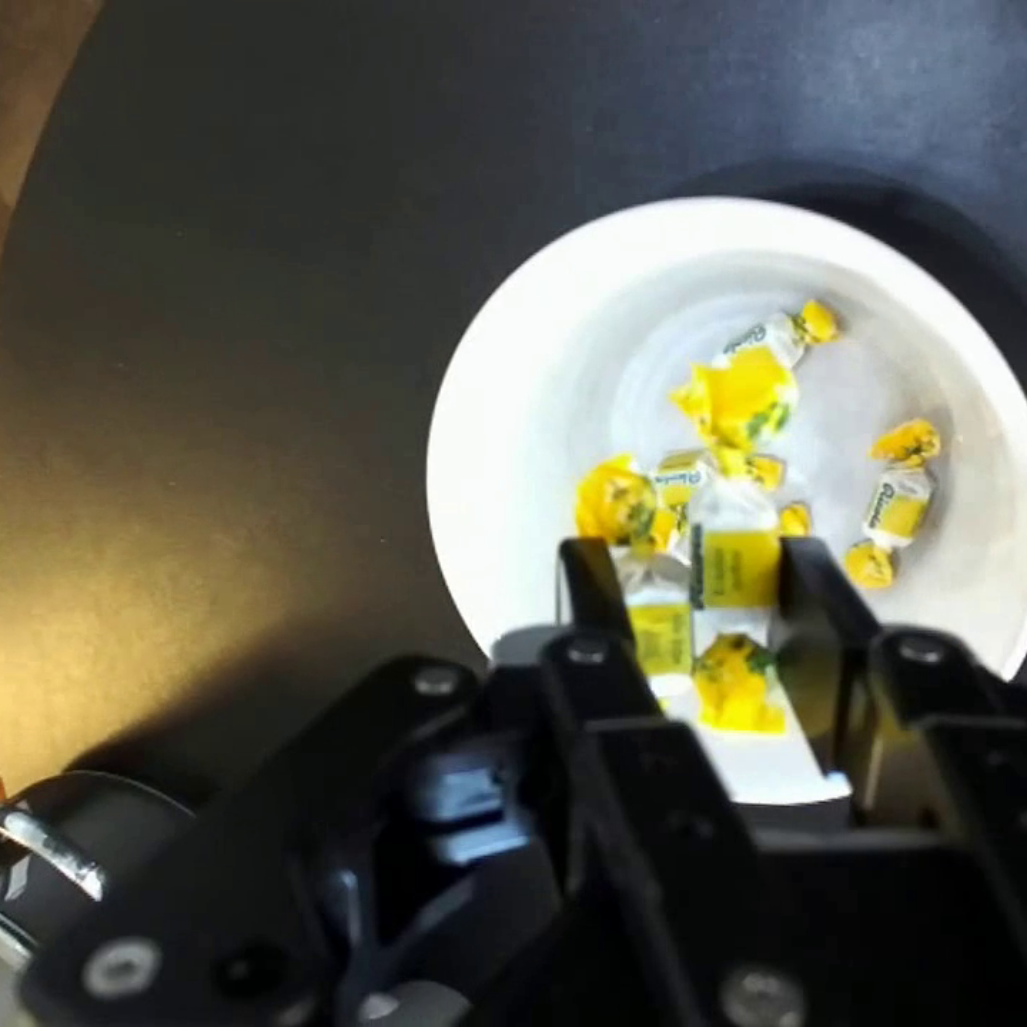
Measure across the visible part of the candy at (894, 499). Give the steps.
True size: about 5.1 cm
Endpoints: (873, 586), (914, 420)
Size in pixels = sqrt((914 - 873)^2 + (586 - 420)^2) = 171 px
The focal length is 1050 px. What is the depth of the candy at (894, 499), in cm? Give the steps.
Distance = focal length * true size / size in pixels = 1050 * 5.1 / 171 = 31.3 cm
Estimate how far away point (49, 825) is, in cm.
44.9
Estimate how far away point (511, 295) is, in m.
0.264
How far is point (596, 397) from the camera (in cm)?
33.0
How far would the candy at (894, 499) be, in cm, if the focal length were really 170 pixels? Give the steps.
Distance = focal length * true size / size in pixels = 170 * 5.1 / 171 = 5.1 cm
